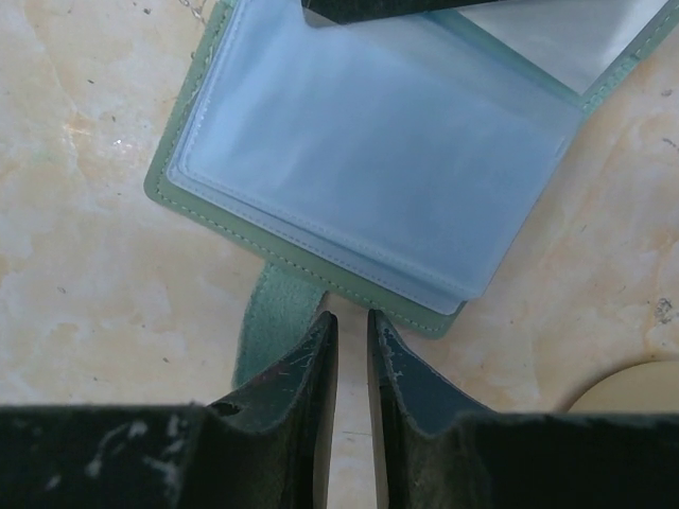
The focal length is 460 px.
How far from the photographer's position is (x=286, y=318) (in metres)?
0.15

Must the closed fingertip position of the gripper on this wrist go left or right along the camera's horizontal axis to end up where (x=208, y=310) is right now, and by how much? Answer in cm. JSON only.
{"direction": "left", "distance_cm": 4.8}

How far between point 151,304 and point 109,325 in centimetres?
1.7

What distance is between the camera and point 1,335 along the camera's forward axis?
0.518ft

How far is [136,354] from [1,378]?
1.90 inches

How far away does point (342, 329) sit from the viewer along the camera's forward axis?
0.16m

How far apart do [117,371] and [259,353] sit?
5.1 centimetres

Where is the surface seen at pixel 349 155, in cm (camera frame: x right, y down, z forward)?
(0.3, -2.7, 12.6)

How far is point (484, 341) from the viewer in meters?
0.16

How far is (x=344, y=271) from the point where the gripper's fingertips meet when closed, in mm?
18

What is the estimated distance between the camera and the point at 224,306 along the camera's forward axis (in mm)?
154

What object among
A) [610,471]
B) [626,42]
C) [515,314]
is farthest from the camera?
[515,314]

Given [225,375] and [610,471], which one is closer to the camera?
[610,471]

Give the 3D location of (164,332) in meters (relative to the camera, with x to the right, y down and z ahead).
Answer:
(-0.059, 0.026, 0.158)

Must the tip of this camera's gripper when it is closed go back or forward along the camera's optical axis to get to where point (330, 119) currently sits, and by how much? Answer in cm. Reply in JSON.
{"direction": "back", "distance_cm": 2.6}

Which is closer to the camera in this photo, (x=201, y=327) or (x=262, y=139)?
(x=262, y=139)

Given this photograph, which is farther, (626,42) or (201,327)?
(201,327)

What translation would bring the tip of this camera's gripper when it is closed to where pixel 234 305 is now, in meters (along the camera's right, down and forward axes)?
(-0.039, -0.004, 0.005)

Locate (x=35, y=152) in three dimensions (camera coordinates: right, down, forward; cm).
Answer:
(-8.7, -2.9, 13.6)

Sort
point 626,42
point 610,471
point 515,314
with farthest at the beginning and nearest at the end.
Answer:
point 515,314 → point 626,42 → point 610,471

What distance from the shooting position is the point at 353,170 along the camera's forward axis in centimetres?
12.7

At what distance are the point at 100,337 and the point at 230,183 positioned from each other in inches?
3.00

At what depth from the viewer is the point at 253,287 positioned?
15.2 cm

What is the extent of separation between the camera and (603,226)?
0.14 metres

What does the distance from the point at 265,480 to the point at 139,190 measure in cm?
11.2

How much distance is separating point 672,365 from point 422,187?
11.4cm

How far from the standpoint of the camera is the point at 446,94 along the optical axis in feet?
0.40
